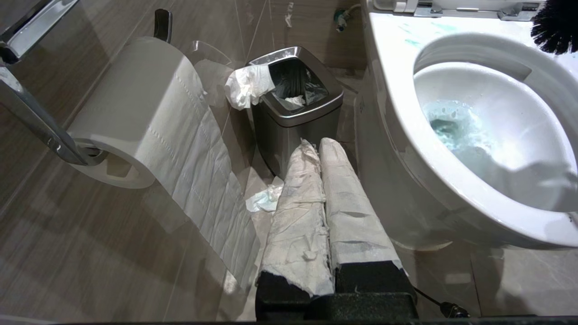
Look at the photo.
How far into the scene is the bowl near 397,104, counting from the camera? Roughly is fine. 49cm
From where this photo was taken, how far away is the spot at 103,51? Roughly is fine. 28cm
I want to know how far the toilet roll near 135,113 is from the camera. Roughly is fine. 21cm
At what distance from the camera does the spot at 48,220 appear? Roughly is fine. 24cm
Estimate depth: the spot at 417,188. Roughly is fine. 46cm
